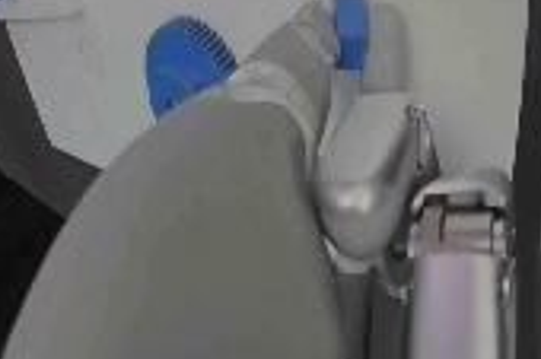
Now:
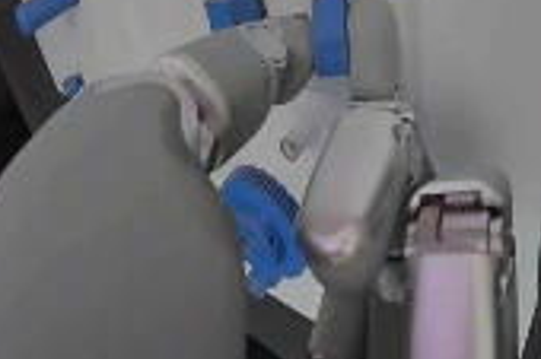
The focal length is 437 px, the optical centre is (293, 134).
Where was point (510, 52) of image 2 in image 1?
out of view
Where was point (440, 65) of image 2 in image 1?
out of view
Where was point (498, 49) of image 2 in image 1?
out of view
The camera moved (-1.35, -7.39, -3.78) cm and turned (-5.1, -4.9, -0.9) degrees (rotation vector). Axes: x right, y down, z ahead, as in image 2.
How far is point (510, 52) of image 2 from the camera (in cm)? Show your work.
In image 1: out of view, so can't triangulate
Estimated depth ≈ 11.4 cm
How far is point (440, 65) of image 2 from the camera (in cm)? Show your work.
In image 1: out of view, so can't triangulate
Estimated depth ≈ 13.1 cm
